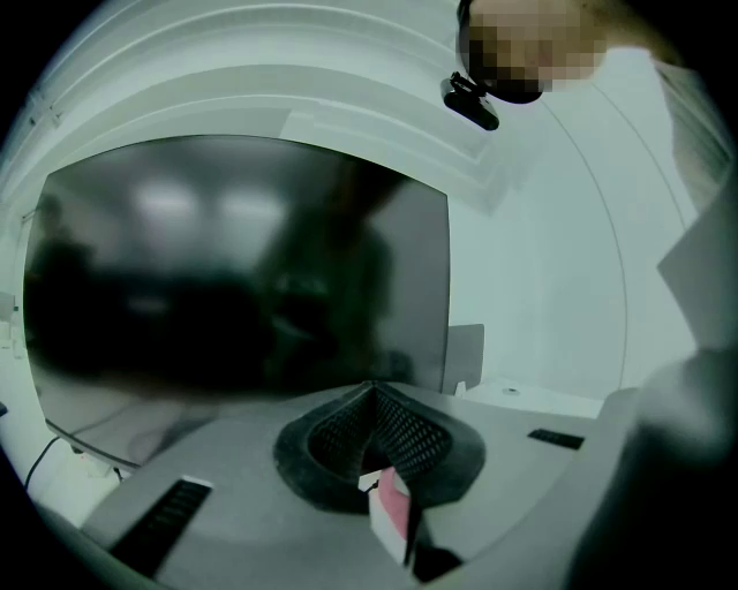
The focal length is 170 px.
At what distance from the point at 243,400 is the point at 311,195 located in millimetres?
182

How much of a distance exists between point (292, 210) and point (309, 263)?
48mm

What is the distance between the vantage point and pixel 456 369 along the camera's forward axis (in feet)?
1.851

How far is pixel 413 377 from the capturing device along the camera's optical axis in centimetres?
17.8

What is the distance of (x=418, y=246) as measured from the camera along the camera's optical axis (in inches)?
7.19

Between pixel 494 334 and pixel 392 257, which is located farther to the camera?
pixel 494 334

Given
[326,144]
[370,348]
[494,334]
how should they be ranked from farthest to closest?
[494,334], [326,144], [370,348]

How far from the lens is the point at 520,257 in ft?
2.070

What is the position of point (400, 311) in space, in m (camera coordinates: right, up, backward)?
(0.032, -0.015, -0.172)

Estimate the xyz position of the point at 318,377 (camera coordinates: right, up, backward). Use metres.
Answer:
(-0.043, -0.069, -0.137)

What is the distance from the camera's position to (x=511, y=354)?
699 millimetres

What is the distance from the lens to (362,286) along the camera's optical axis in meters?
0.156

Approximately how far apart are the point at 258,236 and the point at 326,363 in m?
0.118

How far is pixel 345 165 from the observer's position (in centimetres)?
14.8

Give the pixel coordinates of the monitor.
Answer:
[230,277]

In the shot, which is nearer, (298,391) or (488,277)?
(298,391)

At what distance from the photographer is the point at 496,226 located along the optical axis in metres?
0.711

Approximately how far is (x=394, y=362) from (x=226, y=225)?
0.194 metres
